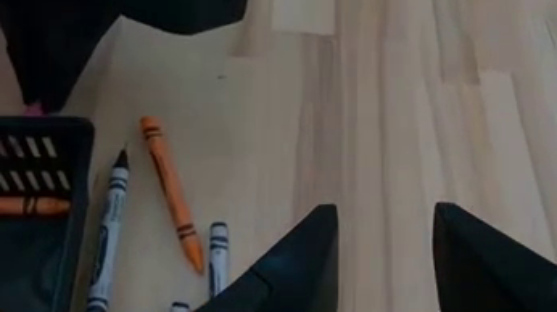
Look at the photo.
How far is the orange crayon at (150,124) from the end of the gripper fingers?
Roughly 20.8 cm.
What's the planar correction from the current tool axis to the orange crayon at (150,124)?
It's 11.2 cm left and 3.7 cm down.
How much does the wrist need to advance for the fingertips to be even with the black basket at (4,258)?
10.8 cm along the approach axis.
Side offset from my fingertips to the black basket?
I'd say 16.5 cm left.
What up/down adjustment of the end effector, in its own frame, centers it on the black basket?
Offset is 8.0 cm down.
